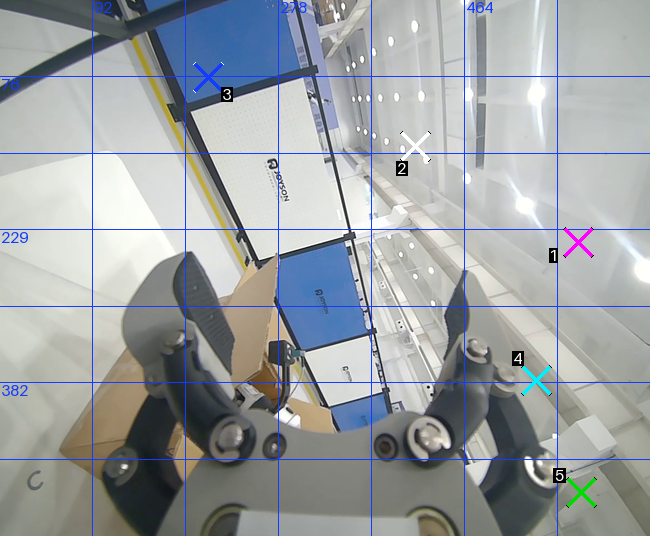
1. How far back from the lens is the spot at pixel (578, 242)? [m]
The spot at pixel (578, 242) sits about 6.49m away.
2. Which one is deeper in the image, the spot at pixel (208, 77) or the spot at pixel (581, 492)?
The spot at pixel (581, 492) is more distant.
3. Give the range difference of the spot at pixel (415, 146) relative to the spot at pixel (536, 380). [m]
I'd say 3.71m.
